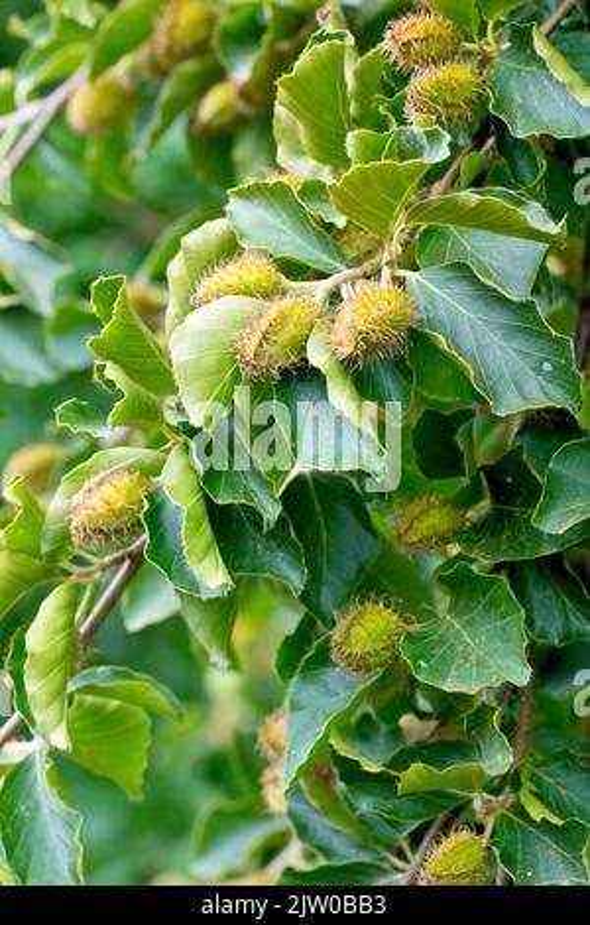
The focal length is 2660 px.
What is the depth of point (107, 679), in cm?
78.1
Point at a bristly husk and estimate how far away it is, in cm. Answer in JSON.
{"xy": [276, 339], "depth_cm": 65.8}
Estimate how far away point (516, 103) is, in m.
0.70
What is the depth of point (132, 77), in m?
0.98
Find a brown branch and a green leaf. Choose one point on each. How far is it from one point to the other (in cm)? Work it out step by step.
Brown branch: at (524, 725), depth ≈ 72.9 cm
Green leaf: at (496, 341), depth ≈ 67.6 cm
Offset in the image plane ≈ 10.3 cm
Depth offset = 72.9 - 67.6 = 5.3 cm
Distance = √(offset in the image plane² + depth offset²) = √(10.3² + 5.3²) = 11.6 cm
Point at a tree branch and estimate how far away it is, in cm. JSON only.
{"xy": [423, 851], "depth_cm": 74.1}
